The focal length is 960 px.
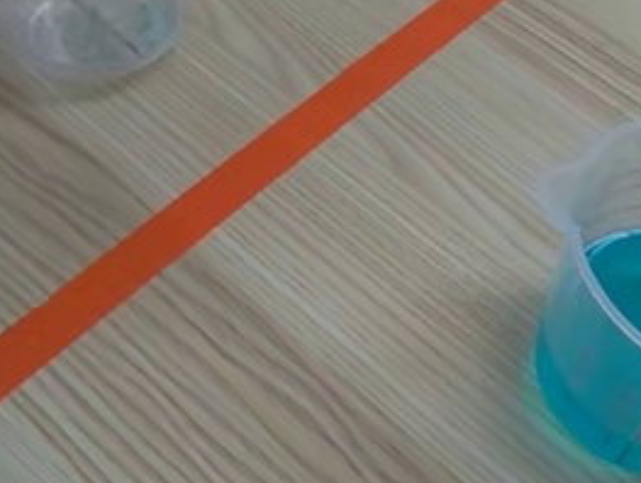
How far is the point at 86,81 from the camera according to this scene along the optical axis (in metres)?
0.39

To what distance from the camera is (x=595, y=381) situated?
0.928 ft

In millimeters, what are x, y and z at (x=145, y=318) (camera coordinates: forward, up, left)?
(346, -26, 60)

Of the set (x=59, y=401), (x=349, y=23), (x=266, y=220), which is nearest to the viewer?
(x=59, y=401)

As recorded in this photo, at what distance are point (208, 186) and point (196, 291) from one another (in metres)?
0.04

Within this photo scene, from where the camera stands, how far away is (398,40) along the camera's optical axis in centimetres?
41.2

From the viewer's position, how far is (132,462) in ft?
1.05

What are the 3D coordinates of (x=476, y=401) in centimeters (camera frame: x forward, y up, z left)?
(32.8, -5.5, -5.4)

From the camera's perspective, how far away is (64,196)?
0.37 meters

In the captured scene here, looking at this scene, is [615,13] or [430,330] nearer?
[430,330]

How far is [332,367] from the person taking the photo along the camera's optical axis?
0.34 m

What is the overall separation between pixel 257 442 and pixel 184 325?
5.0 centimetres

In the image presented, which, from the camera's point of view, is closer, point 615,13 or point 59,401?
point 59,401

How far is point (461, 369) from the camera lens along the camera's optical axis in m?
0.33

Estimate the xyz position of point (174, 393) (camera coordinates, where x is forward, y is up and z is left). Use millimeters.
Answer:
(332, -50, 48)

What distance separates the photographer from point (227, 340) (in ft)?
1.12

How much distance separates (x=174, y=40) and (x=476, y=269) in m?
0.16

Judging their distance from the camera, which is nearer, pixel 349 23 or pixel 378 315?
pixel 378 315

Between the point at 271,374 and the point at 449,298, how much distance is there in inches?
2.71

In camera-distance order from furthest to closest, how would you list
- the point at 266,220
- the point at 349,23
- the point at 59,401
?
1. the point at 349,23
2. the point at 266,220
3. the point at 59,401

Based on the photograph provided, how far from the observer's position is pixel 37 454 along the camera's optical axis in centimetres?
32.2

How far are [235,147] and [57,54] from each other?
75 millimetres

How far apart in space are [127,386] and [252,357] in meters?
0.04
